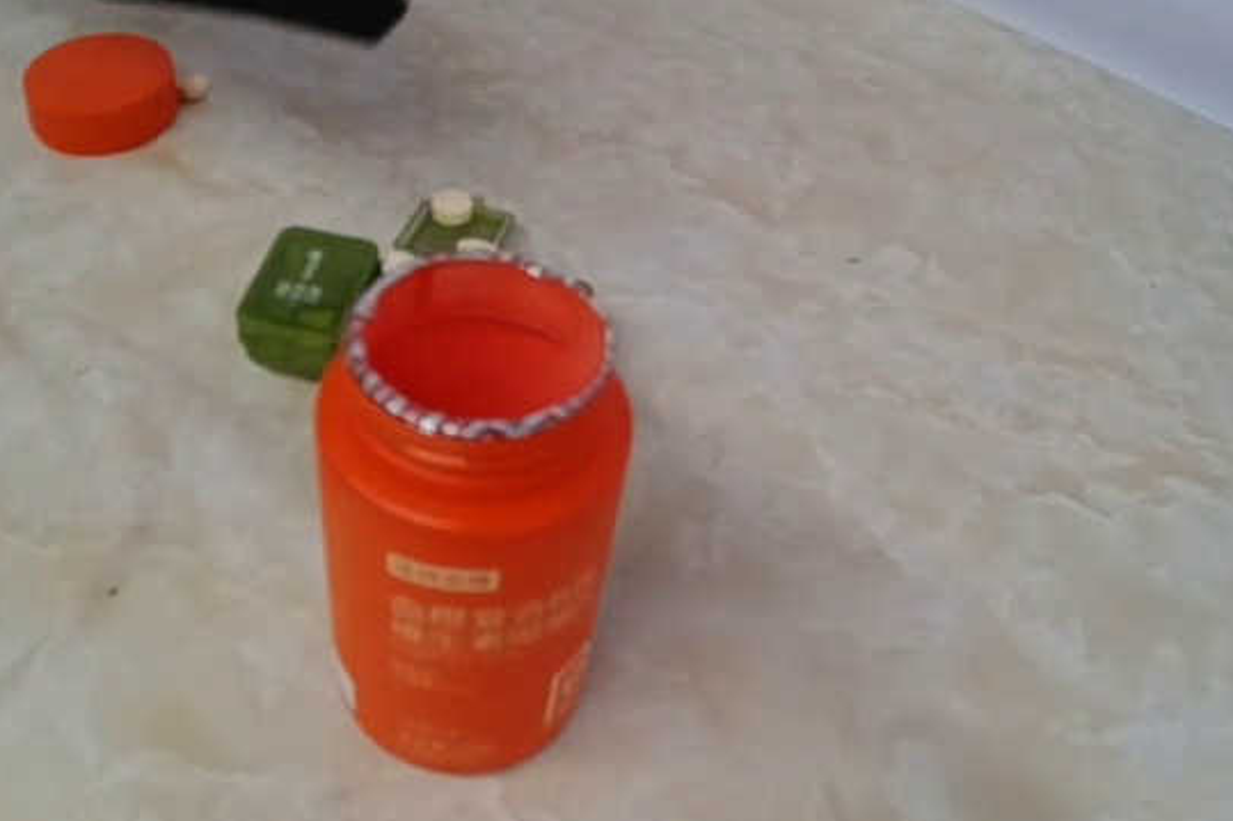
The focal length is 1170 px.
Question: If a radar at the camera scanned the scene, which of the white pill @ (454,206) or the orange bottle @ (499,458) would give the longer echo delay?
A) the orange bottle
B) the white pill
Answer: B) the white pill

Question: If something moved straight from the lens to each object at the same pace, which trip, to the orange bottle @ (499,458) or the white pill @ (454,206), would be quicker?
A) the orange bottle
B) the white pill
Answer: A) the orange bottle

